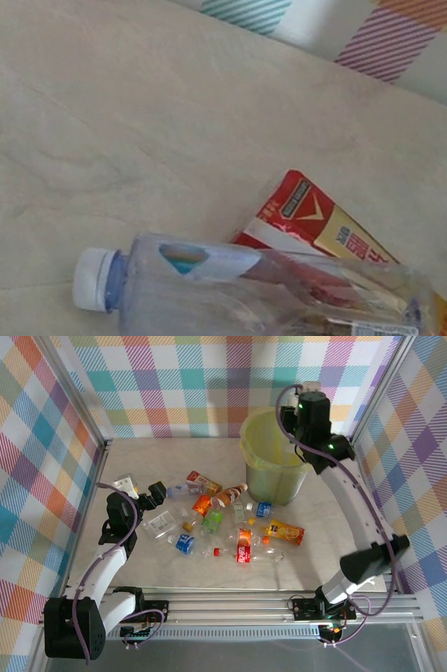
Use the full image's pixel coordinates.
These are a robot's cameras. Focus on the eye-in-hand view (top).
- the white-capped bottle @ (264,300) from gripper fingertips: 17.0 centimetres
